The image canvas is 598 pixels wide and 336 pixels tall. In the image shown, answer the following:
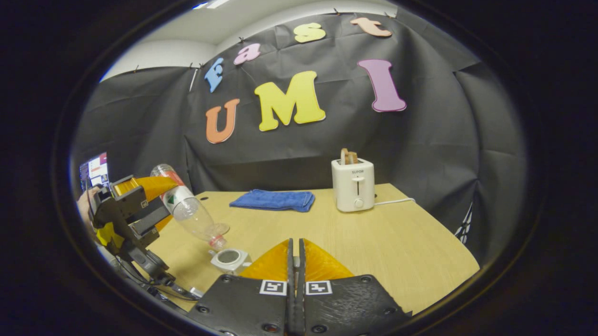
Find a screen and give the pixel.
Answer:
[93,172]

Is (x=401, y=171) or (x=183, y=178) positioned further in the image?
(x=183, y=178)

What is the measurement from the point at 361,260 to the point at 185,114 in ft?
5.810

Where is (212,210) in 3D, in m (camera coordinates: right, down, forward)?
(-0.398, 0.210, 0.617)

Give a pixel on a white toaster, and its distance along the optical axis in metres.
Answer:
(353, 184), 0.459 metres

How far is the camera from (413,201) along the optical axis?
465mm

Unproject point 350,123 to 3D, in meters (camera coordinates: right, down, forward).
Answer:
(0.238, -0.241, 0.676)

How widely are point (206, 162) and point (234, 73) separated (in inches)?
33.12

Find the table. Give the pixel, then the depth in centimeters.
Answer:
(397,244), 25.6 centimeters

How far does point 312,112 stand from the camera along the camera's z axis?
28.97 inches

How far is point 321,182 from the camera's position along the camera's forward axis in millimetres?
790

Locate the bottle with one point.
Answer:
(190, 212)

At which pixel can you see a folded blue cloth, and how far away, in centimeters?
(273, 200), 62.7 centimeters

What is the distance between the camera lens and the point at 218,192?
0.967m

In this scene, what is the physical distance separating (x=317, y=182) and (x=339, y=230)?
435 millimetres

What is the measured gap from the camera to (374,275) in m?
0.183

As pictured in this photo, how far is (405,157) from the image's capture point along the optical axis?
2.051 ft

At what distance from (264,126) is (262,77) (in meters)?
0.397

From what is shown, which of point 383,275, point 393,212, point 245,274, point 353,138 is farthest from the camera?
point 353,138

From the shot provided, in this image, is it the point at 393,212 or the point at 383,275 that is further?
the point at 393,212

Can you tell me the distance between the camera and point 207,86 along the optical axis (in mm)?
1080

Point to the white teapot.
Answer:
(228,258)

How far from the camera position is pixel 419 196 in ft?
2.010
